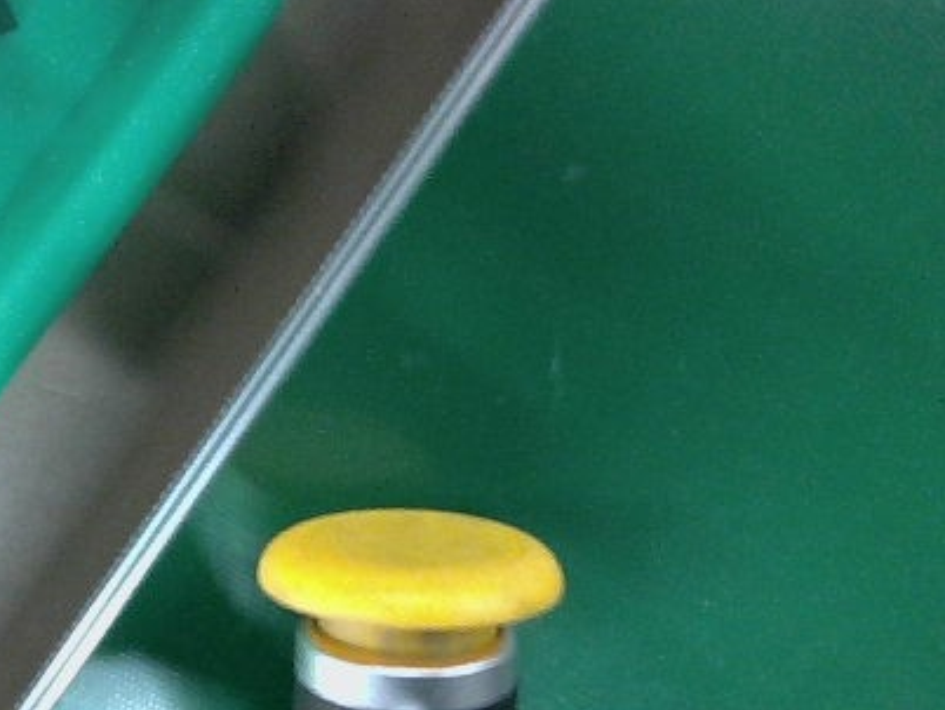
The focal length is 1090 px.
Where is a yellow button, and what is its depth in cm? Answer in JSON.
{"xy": [391, 579], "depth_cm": 13.9}
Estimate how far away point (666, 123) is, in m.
0.161
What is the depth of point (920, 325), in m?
0.173
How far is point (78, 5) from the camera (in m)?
0.207
